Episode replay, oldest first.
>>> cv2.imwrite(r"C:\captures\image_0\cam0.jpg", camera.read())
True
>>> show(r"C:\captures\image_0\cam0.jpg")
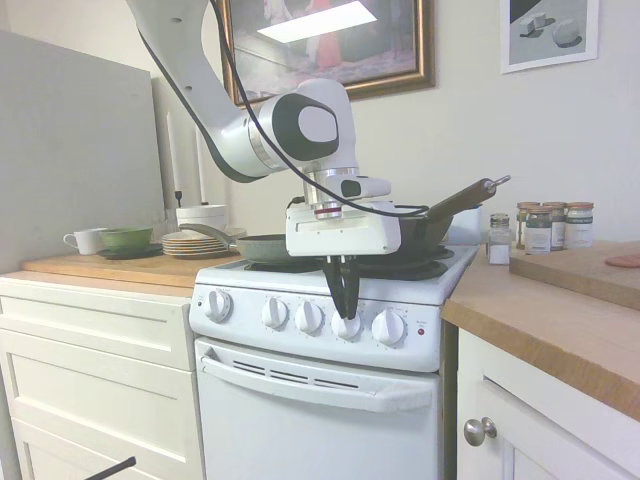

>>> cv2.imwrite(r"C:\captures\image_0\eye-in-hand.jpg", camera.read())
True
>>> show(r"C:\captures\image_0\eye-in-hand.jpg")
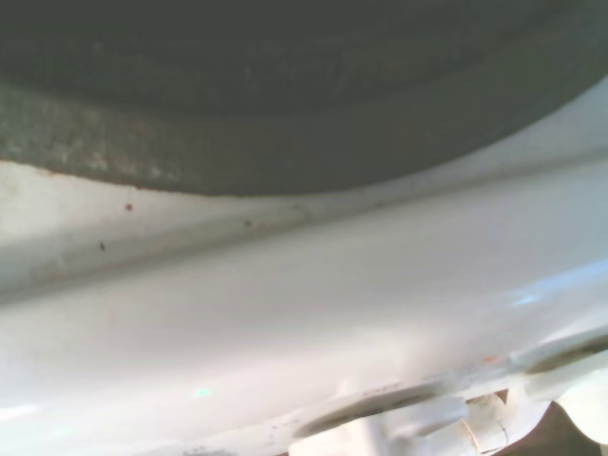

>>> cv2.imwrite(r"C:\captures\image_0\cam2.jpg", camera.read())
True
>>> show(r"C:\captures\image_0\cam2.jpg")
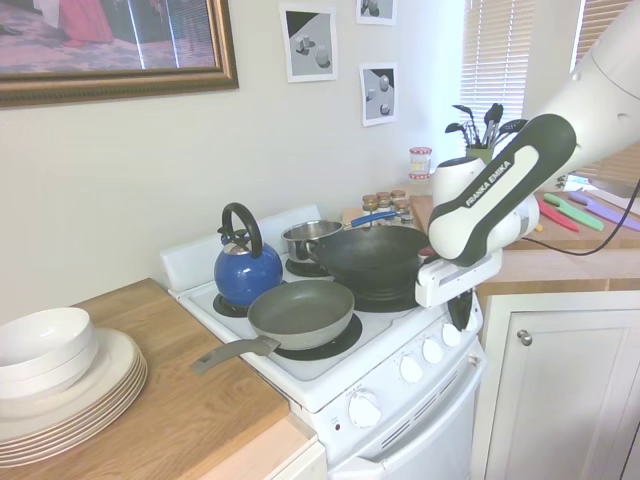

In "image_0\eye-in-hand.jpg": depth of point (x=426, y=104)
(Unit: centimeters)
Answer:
10.3 centimetres
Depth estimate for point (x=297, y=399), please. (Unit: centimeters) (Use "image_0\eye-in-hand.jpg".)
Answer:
11.3 centimetres
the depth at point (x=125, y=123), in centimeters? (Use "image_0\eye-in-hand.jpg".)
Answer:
9.8 centimetres
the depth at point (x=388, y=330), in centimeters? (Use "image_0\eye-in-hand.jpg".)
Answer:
10.2 centimetres
